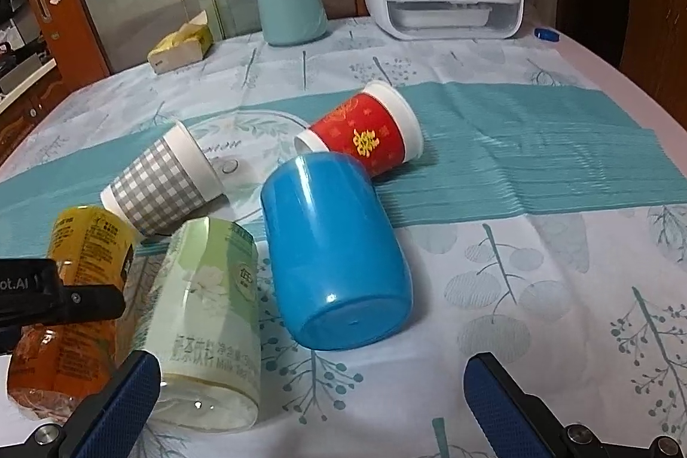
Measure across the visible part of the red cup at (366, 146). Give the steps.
Real size ≈ 6.4 cm
Opposite edges: (337, 106), (384, 171)
Size in the image = √((384 - 337)² + (171 - 106)²) = 80 px
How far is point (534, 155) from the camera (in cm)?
30.3
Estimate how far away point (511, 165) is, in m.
0.297
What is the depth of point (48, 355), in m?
0.148
